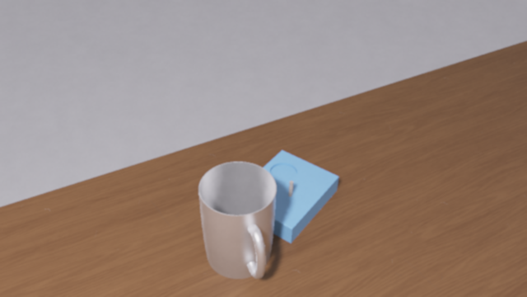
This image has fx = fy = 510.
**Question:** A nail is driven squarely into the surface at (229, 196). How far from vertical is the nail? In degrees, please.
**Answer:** 89 degrees

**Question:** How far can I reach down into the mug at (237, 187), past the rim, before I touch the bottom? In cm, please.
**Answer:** 11 cm

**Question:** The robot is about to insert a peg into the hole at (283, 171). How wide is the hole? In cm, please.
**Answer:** 4 cm

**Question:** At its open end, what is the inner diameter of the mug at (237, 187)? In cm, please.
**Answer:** 8 cm

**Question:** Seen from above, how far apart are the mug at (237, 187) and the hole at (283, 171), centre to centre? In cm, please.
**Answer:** 13 cm

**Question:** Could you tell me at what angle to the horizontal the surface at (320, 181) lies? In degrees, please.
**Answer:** 0 degrees

